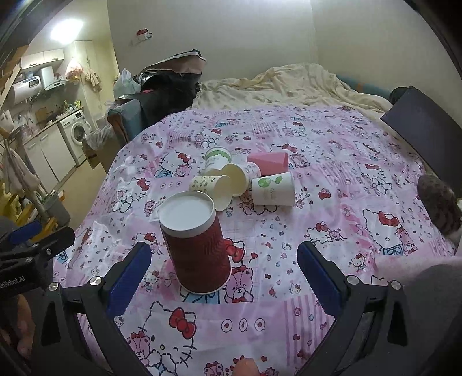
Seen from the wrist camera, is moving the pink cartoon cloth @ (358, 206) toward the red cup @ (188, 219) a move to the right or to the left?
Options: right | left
left
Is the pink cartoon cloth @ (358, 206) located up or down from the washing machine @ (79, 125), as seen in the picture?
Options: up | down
down
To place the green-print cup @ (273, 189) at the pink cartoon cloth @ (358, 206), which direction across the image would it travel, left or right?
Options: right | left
right
